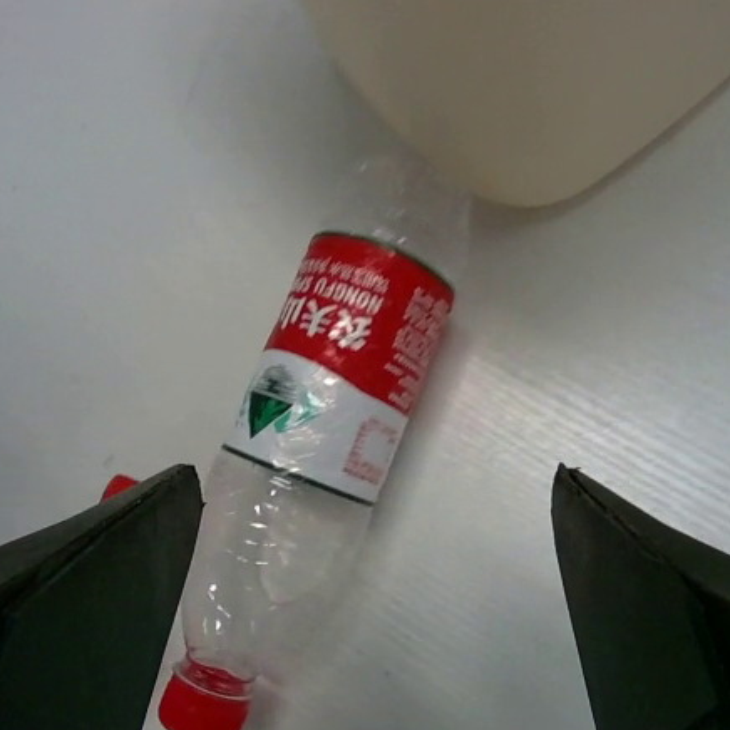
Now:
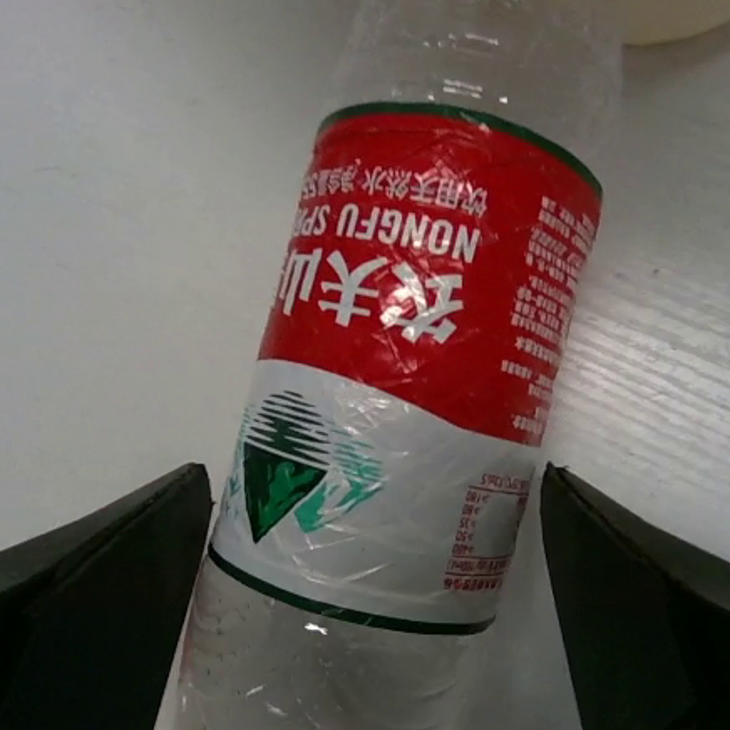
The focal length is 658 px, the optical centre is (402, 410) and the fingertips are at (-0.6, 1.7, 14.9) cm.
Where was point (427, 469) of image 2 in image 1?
[342, 409]
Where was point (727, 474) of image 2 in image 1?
[533, 451]
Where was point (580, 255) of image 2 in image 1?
[436, 319]
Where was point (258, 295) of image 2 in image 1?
[270, 319]
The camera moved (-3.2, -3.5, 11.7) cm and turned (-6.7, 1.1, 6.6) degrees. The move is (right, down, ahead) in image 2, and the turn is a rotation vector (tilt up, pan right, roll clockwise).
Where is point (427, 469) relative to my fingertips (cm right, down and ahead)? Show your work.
In image 1: (342, 409)
Lens distortion: small
Without the rotation = (342, 409) rotated by (6.7, -1.1, -6.6) degrees = (325, 340)
Parallax in y = 340 - 469 = -129 px
Pixels from centre = 340 - 410 = -70 px
Depth = (focal length * move down - pixels from centre * move ahead) / parallax = (658 * (-3.5) - (-70) * 11.7) / (-129) = (-2303 - (-819)) / (-129) = -1484 / (-129) = 11.5 cm
Right of the camera = (x - centre x) * depth / focal length = (427 - 402) * 11.5 / 658 = 0.4 cm
Down from the camera = (y - centre y) * depth / focal length = (469 - 410) * 11.5 / 658 = 1.0 cm
From the fingertips = (right, down, depth) - fingertips = (0.4, 1.0, 11.5) - (-0.6, 1.7, 14.9) = (1.0, -0.7, -3.4) cm
Would the fingertips close on that exact spot? no
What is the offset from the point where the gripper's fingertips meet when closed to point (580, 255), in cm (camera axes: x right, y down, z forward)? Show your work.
In image 1: (436, 319)
Lens distortion: small
Without the rotation = (436, 319) rotated by (6.7, -1.1, -6.6) degrees = (409, 236)
Parallax in x = 409 - 580 = -171 px
Pixels from centre = 409 - 402 = 7 px
Depth = (focal length * move right - pixels from centre * move ahead) / parallax = (658 * (-3.2) - 7 * 11.7) / (-171) = (-2105.6 - 81.9) / (-171) = -2187.5 / (-171) = 12.8 cm
Right of the camera = (x - centre x) * depth / focal length = (580 - 402) * 12.8 / 658 = 3.5 cm
Down from the camera = (y - centre y) * depth / focal length = (255 - 410) * 12.8 / 658 = -3.0 cm
From the fingertips = (right, down, depth) - fingertips = (3.5, -3.0, 12.8) - (-0.6, 1.7, 14.9) = (4.1, -4.7, -2.1) cm
Would the fingertips close on that exact spot? no
